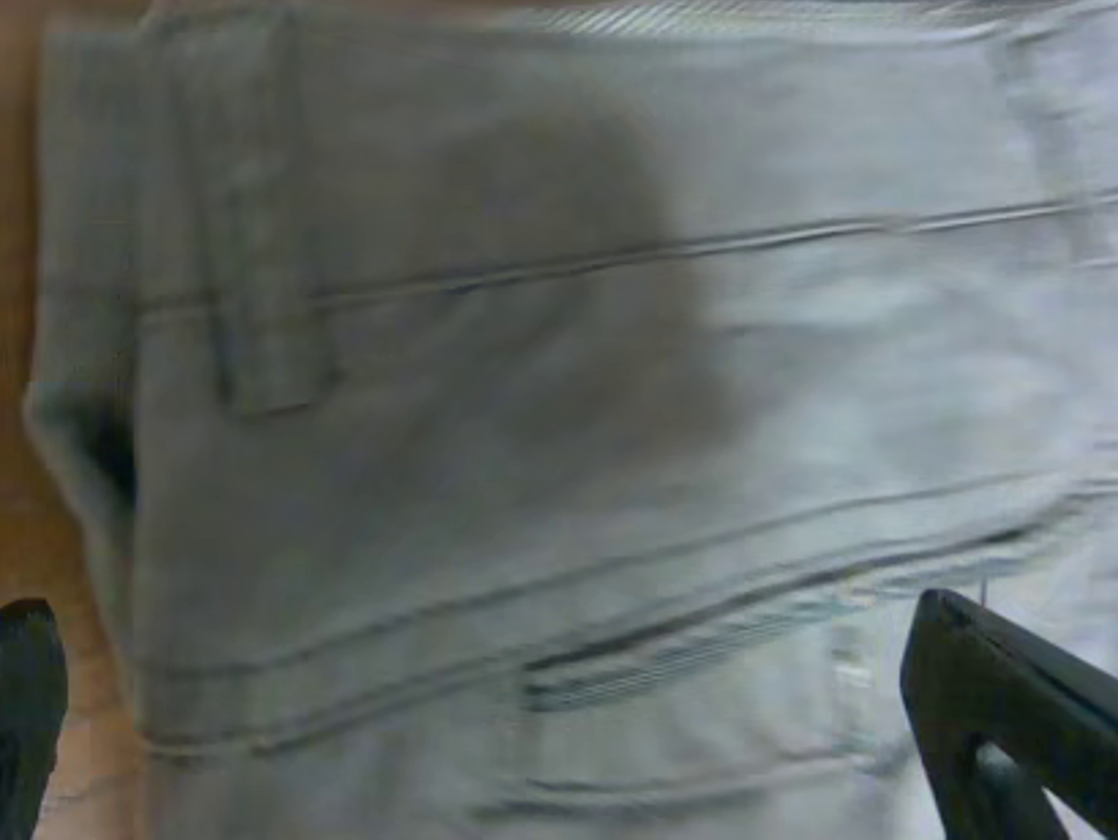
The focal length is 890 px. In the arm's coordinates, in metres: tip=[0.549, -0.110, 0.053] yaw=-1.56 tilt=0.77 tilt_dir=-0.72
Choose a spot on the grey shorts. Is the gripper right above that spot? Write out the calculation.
Grey shorts: pixel (620, 334)
Spot straight below the gripper: (319, 610)
Gap right in the picture ≈ 0.048 m
Gap up in the picture ≈ 0.043 m
Picture right, in the arm's axes = (cos(yaw), sin(yaw)) = (cos(-1.56), sin(-1.56)) = (0.011, -1.000)
Picture up, in the arm's axes = (-sin(yaw), cos(yaw)) = (1.000, 0.011)
Move = gap right × picture right + gap up × picture up = 0.048 × (0.011, -1.000) + 0.043 × (1.000, 0.011) = (0.044, -0.048) m
Target = tip + move = (0.549, -0.110) + (0.044, -0.048) = (0.593, -0.158) m
Length of the move = √(0.044² + (-0.048)²) = 0.065 m
Lined up (within 0.02 m)? 0.065 ≥ 0.02, so no
